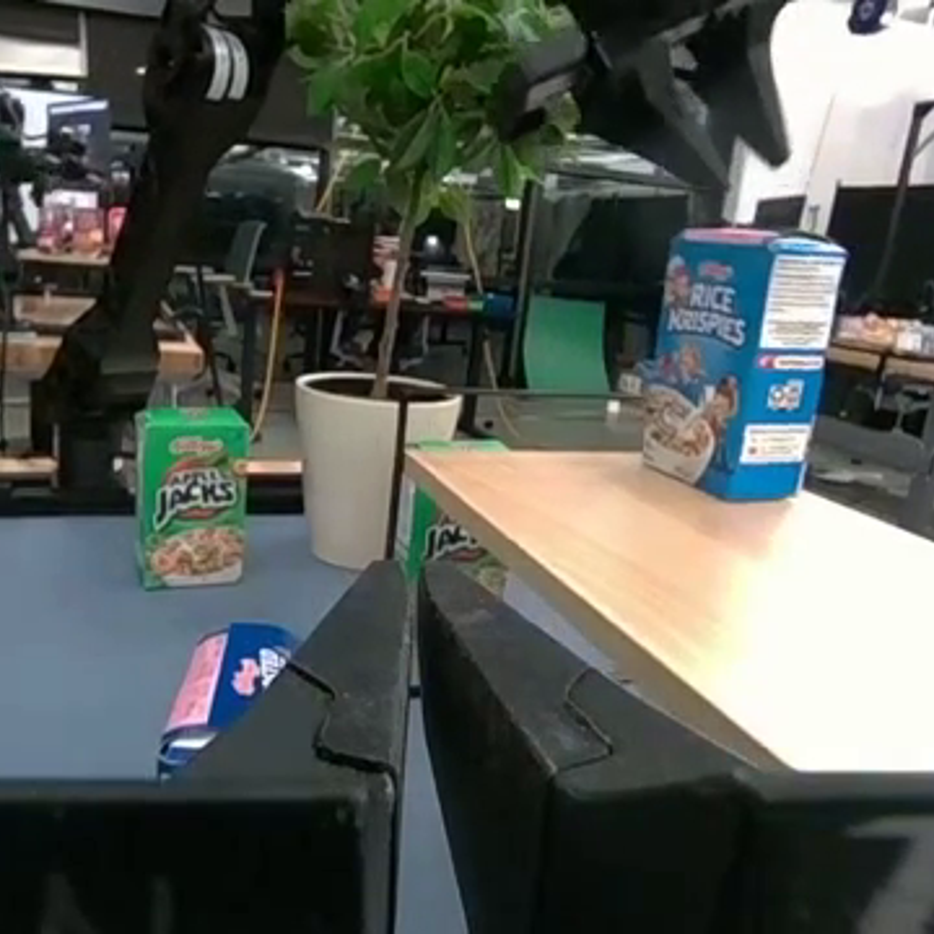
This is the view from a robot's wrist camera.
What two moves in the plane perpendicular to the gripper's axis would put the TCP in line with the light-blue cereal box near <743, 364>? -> Move the gripper 16.3 centimeters right and 3.2 centimeters down.
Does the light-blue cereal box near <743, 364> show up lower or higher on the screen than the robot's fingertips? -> In the image, the light-blue cereal box near <743, 364> appears higher than the robot's fingertips.
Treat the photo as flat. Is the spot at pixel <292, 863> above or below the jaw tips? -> In the photo, the spot at pixel <292, 863> is below the jaw tips.
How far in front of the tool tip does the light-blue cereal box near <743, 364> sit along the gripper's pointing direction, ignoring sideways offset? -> Around 27.5 centimeters to go.
